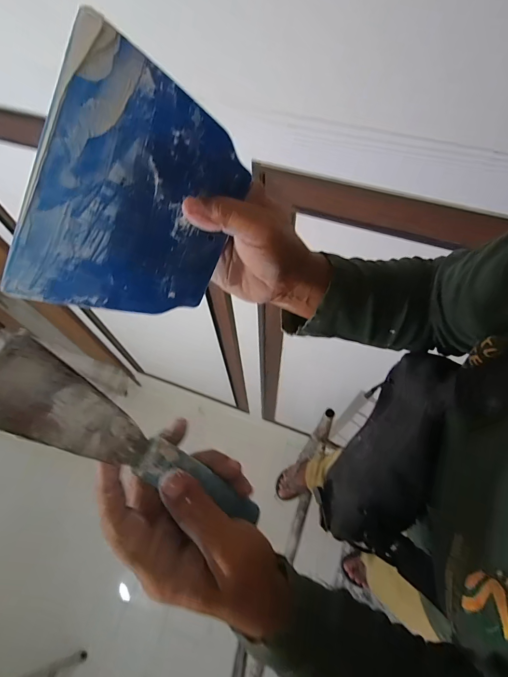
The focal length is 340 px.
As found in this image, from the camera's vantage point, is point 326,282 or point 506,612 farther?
point 326,282

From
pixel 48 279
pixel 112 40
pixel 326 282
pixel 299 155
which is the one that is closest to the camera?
pixel 112 40

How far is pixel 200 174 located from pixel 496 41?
1.407 feet

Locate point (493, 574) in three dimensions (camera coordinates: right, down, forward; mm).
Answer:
(154, 152, 227)

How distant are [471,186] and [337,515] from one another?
0.557m

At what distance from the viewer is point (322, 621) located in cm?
25.5

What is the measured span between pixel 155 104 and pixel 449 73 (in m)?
0.446

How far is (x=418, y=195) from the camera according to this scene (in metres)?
0.621

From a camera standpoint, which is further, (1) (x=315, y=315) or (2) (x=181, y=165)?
(1) (x=315, y=315)

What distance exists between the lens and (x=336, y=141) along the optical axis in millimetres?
586

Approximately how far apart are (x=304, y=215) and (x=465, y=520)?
619 mm

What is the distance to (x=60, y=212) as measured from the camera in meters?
0.215

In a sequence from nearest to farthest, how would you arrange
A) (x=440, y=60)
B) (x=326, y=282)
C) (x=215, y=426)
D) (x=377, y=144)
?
(x=326, y=282)
(x=440, y=60)
(x=377, y=144)
(x=215, y=426)

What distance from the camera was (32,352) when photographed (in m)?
0.167

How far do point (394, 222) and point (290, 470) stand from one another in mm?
905

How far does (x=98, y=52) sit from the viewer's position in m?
0.190

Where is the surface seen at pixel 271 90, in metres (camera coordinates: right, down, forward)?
(0.029, -0.401, 0.546)

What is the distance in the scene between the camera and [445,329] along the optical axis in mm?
344

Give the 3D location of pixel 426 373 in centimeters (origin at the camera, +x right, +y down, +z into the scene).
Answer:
(17.5, 3.6, 35.2)

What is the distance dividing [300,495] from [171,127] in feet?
3.993

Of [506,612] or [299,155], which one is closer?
[506,612]

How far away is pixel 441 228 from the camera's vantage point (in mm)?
660

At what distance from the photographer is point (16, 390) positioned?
16.3 cm
